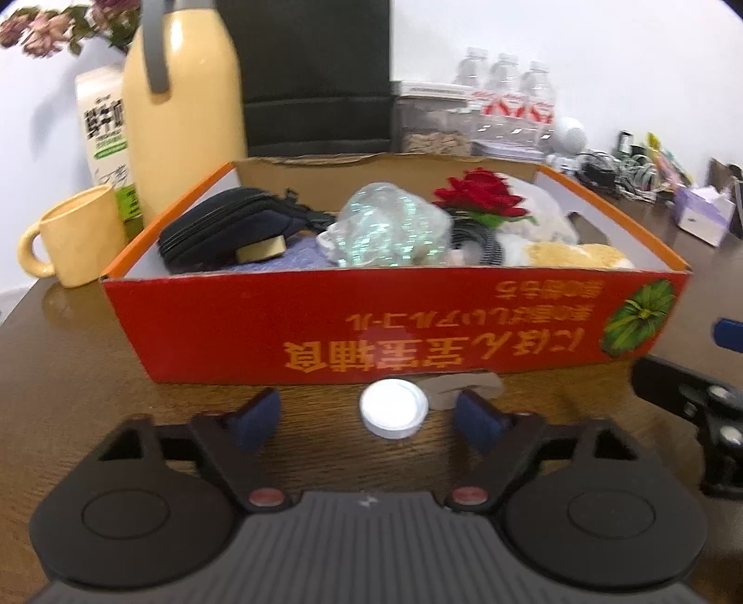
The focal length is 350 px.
* **the yellow mug-the white plastic bottle cap @ (393, 407) closer to camera:** white plastic bottle cap
* **the white plastic bottle cap @ (393, 407) physical width (mm):** 31
* **real distance the yellow mug @ (81, 231) to the white plastic bottle cap @ (393, 407) (mm):** 315
